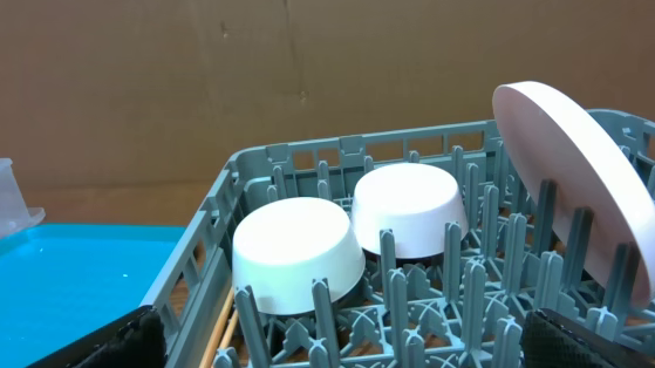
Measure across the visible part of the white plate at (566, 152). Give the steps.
Physical size ≈ 15.1 cm
Opposite edges: (519, 83), (654, 294)
Apparent size = √((654 − 519)² + (294 − 83)²) = 250 px
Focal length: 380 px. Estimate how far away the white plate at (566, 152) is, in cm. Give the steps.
Depth = focal length × physical size ÷ apparent size = 380 × 15.1 ÷ 250 = 23.0 cm
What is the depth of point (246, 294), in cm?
25.8
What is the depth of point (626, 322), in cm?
29.2
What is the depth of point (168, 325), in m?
0.261
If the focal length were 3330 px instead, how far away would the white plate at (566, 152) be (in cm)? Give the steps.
Depth = focal length × physical size ÷ apparent size = 3330 × 15.1 ÷ 250 = 201.1 cm
